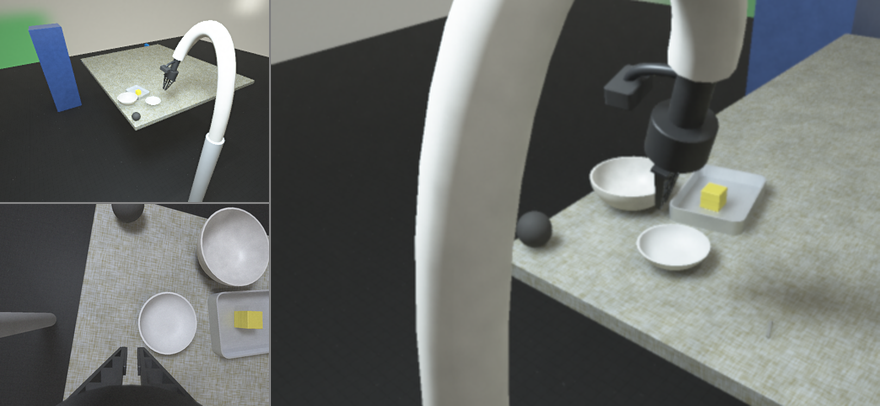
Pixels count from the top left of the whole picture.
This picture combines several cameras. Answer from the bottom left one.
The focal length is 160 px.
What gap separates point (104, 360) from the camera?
0.929 feet

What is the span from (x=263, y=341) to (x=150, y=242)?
0.32m

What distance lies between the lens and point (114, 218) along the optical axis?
11.83 inches

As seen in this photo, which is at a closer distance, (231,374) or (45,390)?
(231,374)

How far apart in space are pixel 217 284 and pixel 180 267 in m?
0.09

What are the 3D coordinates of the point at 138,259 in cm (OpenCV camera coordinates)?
(0.8, -8.6, 30.5)

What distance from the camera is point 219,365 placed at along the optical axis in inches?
12.77

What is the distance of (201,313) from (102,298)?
19.9cm

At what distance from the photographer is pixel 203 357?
0.32m

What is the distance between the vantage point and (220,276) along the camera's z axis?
0.33 metres

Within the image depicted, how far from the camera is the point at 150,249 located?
1.018 ft

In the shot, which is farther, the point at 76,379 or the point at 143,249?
the point at 143,249

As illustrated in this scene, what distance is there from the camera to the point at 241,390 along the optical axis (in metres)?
0.33

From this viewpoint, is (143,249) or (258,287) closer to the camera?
(143,249)

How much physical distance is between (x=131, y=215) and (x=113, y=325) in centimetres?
18.8

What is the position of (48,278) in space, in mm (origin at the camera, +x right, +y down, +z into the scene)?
(-587, -182, 1102)

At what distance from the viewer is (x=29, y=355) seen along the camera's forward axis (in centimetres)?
105.5
